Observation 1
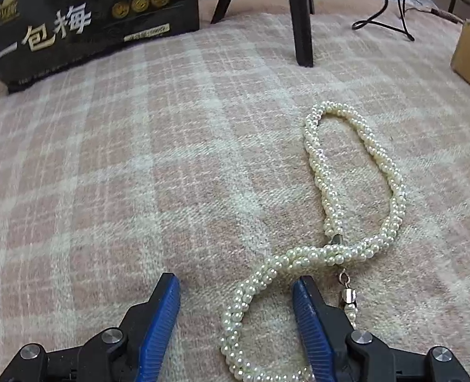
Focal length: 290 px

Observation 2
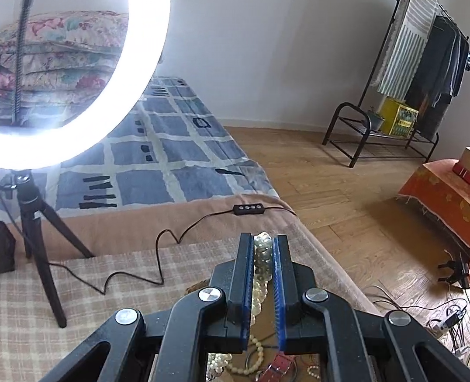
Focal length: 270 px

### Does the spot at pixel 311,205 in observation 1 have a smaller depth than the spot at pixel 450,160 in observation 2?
Yes

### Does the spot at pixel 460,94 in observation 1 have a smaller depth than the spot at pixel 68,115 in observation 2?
Yes

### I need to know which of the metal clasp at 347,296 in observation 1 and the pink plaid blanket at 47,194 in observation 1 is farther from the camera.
pink plaid blanket

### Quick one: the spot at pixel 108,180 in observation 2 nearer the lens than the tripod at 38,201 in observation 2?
No

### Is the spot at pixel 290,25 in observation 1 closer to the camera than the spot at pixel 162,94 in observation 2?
Yes

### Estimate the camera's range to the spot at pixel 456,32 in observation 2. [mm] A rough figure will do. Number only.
1281

